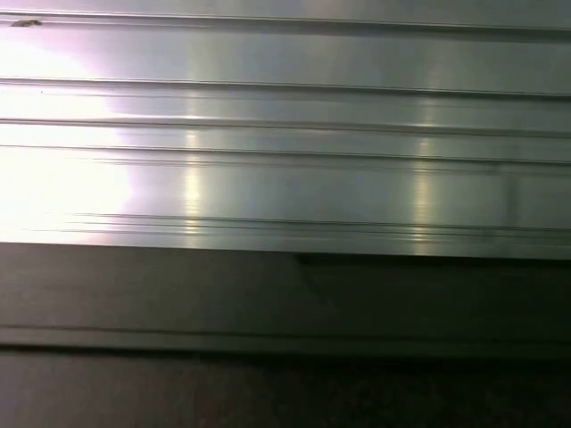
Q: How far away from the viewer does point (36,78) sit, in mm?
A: 215mm
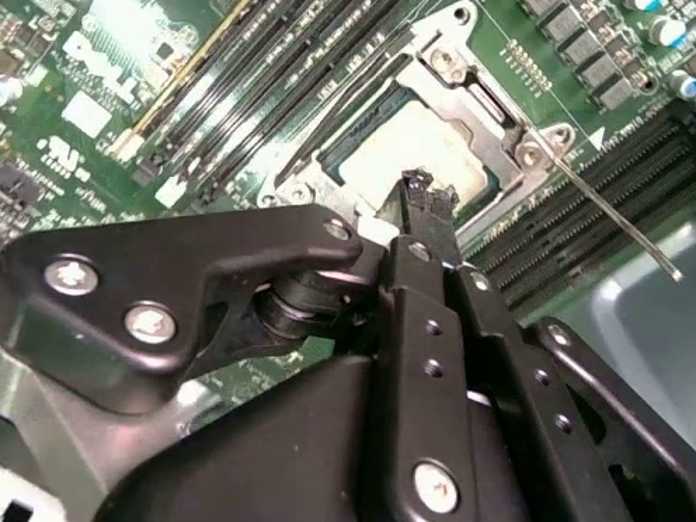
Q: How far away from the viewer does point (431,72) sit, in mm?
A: 179mm
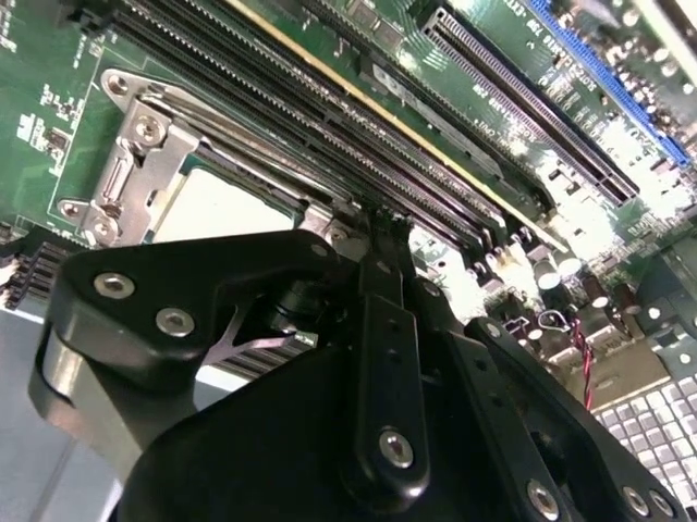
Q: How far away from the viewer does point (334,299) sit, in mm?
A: 114mm
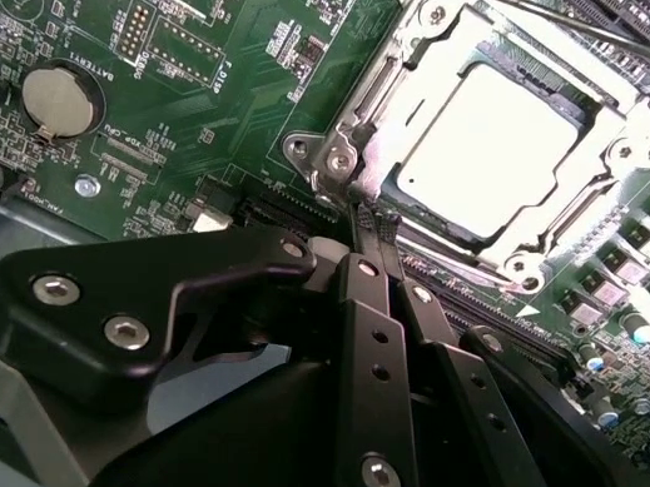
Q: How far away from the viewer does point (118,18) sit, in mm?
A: 136mm
